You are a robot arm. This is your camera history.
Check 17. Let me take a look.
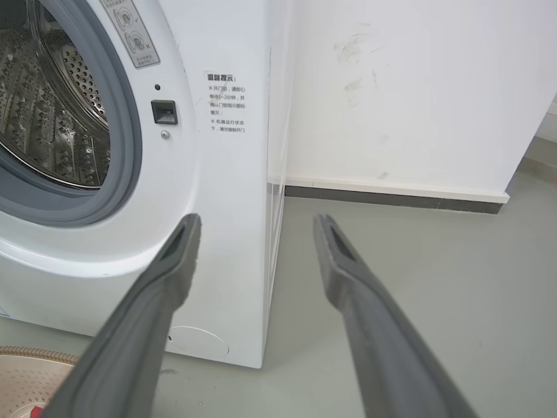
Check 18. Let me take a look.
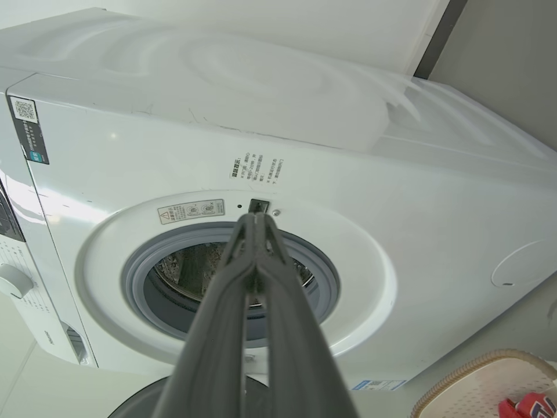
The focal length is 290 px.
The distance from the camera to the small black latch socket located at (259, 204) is 33 centimeters.
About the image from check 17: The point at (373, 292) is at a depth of 8 centimeters.
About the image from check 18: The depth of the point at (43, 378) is 92 centimeters.
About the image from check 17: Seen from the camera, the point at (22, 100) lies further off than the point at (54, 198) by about 15 centimeters.
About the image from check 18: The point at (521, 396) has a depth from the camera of 44 centimeters.
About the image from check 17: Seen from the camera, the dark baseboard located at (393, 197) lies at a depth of 94 centimeters.
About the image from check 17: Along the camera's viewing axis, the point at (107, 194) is 32 centimeters out.
